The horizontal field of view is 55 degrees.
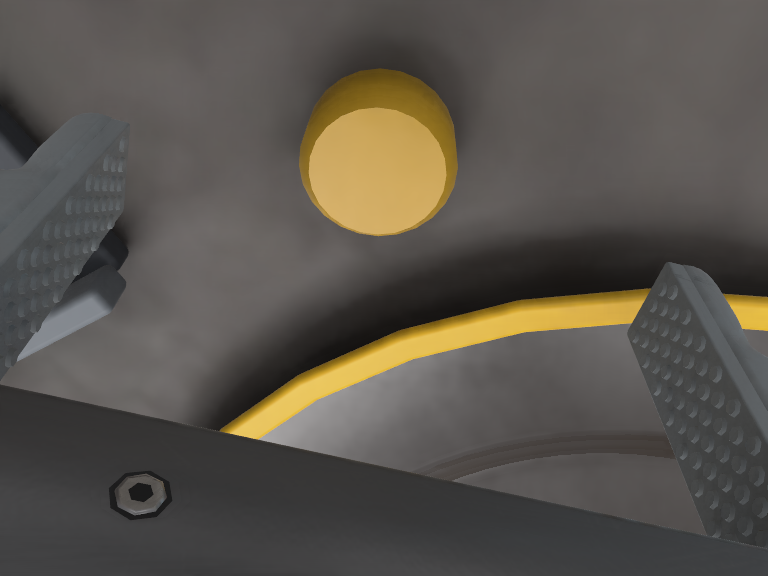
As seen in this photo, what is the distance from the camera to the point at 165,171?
7.27 inches

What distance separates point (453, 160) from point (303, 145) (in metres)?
0.03

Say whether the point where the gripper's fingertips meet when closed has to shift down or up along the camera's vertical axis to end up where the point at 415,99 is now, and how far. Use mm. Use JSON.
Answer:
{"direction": "up", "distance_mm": 29}

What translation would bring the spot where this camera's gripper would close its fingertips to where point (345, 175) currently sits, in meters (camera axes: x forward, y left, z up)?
(0.012, 0.011, 0.014)

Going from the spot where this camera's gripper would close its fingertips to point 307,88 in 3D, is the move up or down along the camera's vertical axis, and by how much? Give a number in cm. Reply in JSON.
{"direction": "up", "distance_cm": 3.6}

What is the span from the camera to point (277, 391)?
0.655 ft

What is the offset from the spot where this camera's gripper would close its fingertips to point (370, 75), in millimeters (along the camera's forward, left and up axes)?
(13, 6, 37)

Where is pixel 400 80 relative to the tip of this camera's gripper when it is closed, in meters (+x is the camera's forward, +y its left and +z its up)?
(0.011, -0.001, 0.035)

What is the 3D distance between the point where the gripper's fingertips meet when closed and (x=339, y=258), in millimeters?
47

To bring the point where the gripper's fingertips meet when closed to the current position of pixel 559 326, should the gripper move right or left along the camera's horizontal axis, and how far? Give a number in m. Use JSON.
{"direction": "right", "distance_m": 0.041}

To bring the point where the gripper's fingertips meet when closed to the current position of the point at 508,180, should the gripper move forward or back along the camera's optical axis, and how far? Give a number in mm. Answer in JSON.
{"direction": "forward", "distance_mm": 30}

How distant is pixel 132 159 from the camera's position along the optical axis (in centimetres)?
18.3

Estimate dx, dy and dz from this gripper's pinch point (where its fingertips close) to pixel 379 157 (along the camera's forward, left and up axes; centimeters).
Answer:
(0.9, 0.4, 1.8)

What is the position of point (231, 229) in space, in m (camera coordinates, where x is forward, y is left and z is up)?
(0.193, 0.040, 0.015)

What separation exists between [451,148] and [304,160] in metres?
0.03

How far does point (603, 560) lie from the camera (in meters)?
0.07

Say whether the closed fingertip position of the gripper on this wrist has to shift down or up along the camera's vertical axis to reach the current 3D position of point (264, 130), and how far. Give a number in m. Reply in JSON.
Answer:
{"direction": "up", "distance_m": 0.027}

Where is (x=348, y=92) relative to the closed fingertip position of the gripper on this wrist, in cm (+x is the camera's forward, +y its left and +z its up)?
(0.6, 1.0, 3.1)

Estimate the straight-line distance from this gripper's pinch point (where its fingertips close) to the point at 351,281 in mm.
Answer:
51

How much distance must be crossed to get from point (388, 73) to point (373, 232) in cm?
3.6
